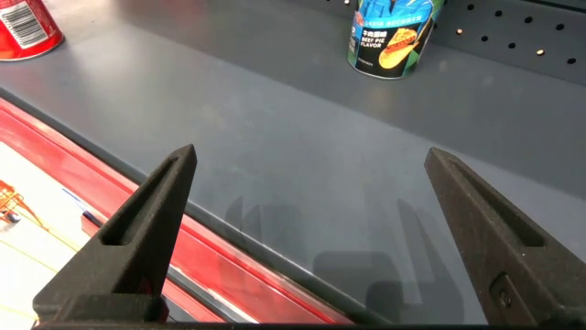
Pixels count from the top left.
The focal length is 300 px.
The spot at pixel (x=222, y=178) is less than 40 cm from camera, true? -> yes
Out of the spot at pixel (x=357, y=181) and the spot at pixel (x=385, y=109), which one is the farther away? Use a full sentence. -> Between the spot at pixel (x=357, y=181) and the spot at pixel (x=385, y=109), the one lying at greater depth is the spot at pixel (x=385, y=109).
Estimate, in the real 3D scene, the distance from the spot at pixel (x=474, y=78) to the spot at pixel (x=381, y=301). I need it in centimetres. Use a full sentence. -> The distance of the spot at pixel (x=474, y=78) from the spot at pixel (x=381, y=301) is about 29.1 cm.
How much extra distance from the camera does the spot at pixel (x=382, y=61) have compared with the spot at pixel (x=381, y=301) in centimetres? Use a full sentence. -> Seen from the camera, the spot at pixel (x=382, y=61) lies further off than the spot at pixel (x=381, y=301) by about 14.9 cm.
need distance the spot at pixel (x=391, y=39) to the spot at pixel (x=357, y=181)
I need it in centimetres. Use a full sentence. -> The distance from the spot at pixel (x=391, y=39) to the spot at pixel (x=357, y=181) is 16.4 cm.
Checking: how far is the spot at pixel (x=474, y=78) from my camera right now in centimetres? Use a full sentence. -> The z-distance from the camera to the spot at pixel (x=474, y=78) is 34.1 cm.
